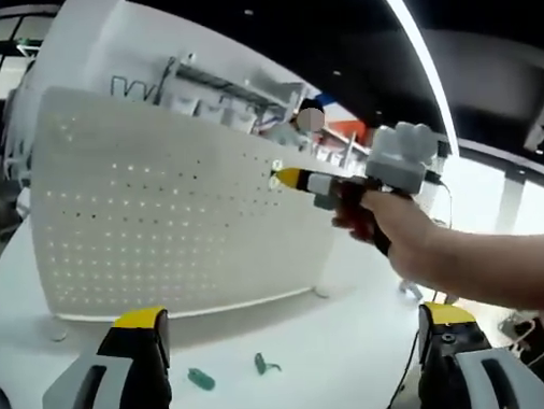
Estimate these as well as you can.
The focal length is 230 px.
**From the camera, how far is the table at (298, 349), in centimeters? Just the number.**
39.7

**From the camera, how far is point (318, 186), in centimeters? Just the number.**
24.5

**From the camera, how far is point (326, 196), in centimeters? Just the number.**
24.8

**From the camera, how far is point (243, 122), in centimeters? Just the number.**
228.0

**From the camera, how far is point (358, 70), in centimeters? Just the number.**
269.4

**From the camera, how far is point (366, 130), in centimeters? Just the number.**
461.7

